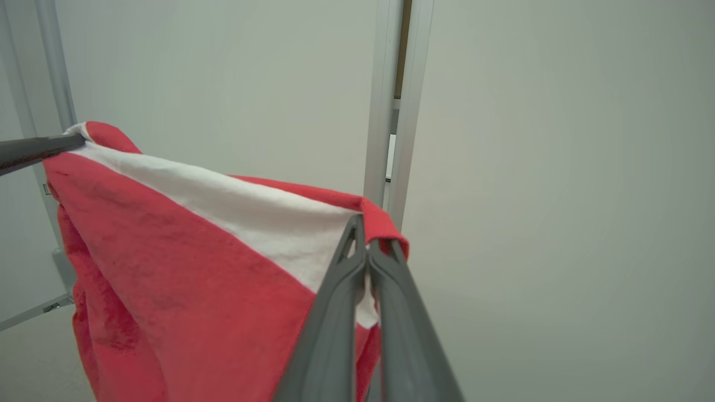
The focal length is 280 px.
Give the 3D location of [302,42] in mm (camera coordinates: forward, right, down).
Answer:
(492, -97, -284)

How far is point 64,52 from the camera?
2.405 ft

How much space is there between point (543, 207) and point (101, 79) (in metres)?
1.056

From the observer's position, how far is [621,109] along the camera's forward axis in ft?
1.165

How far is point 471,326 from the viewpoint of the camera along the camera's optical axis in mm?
509

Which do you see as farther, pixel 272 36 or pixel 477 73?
pixel 272 36

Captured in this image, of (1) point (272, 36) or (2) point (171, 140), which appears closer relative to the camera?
(1) point (272, 36)

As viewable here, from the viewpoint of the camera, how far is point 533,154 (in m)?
0.405

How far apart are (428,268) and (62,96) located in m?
1.109

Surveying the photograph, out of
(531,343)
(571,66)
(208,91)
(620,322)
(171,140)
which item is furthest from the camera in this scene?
(171,140)

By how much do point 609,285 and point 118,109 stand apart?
1123 millimetres

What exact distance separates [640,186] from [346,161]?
1.460 ft

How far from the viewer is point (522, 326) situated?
475 mm

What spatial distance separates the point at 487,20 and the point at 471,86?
91 mm

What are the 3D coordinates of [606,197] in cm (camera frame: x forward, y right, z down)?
(38.4, 35.9, -0.4)

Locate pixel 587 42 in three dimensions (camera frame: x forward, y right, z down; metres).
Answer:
(0.352, 0.307, -0.210)

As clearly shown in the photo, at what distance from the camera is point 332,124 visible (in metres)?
0.512

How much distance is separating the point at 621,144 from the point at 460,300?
34.3 centimetres

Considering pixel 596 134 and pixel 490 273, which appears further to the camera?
pixel 490 273

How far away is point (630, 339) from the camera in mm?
417

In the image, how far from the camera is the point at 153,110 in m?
0.664

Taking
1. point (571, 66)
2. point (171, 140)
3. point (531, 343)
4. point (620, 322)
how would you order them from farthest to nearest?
point (171, 140), point (531, 343), point (620, 322), point (571, 66)

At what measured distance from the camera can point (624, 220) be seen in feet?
1.256
